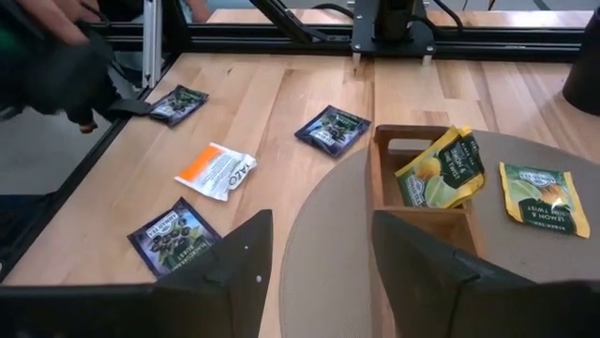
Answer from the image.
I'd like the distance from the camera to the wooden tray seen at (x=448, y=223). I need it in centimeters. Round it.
About 25 centimetres from the camera.
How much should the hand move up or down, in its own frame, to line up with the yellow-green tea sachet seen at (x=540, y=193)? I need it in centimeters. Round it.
It's 7 centimetres down in the gripper's frame.
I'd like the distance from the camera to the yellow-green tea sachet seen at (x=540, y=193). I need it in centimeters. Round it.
About 30 centimetres from the camera.
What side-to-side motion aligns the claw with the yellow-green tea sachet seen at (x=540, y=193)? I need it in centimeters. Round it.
About 23 centimetres to the right, I think.
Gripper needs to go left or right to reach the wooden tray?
Right!
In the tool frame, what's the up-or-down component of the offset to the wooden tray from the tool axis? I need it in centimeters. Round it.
It's 7 centimetres down.
